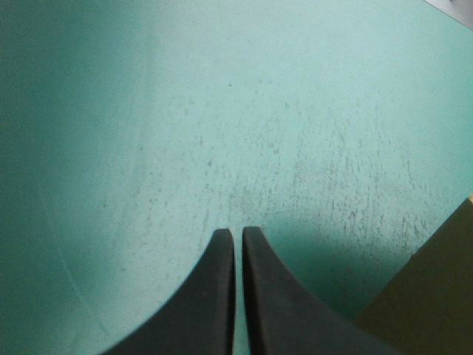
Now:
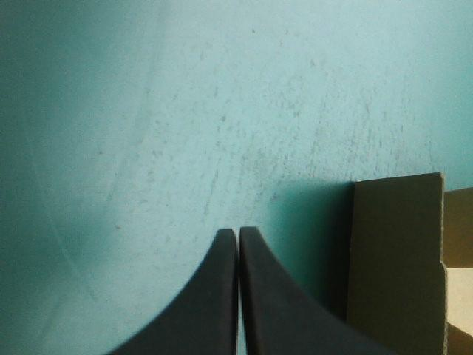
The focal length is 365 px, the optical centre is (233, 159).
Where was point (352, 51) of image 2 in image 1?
[322, 89]
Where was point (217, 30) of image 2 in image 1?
[198, 89]
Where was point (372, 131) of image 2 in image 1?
[349, 158]
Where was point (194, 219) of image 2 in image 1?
[189, 255]
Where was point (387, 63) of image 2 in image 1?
[358, 96]
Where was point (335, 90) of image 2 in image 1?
[310, 126]
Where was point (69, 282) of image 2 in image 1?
[84, 320]
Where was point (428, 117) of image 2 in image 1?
[403, 140]
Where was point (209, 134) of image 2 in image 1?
[198, 179]
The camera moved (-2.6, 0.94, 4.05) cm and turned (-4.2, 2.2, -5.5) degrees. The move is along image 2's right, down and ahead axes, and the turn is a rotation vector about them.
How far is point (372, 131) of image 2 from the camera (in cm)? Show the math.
Match in image 1: (349, 158)
Lens distortion: small
Corrected for the turn = (349, 158) rotated by (4.2, -2.2, 5.5) degrees = (335, 142)
Disparity in x = 335 − 372 = -37 px
Pixels from centre = 335 − 233 = 102 px
Depth = (focal length × move right − pixels from centre × move ahead) ÷ disparity = (365 × (-2.6) − 102 × 4.05) ÷ (-37) = (-949 − 413.1) ÷ (-37) = -1362.1 ÷ (-37) = 36.8 cm
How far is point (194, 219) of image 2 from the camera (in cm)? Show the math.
Match in image 1: (189, 255)
Lens distortion: small
Corrected for the turn = (189, 255) rotated by (4.2, -2.2, 5.5) degrees = (168, 222)
Disparity in x = 168 − 194 = -26 px
Pixels from centre = 168 − 233 = -65 px
Depth = (focal length × move right − pixels from centre × move ahead) ÷ disparity = (365 × (-2.6) − (-65) × 4.05) ÷ (-26) = (-949 − (-263.25)) ÷ (-26) = -685.75 ÷ (-26) = 26.4 cm
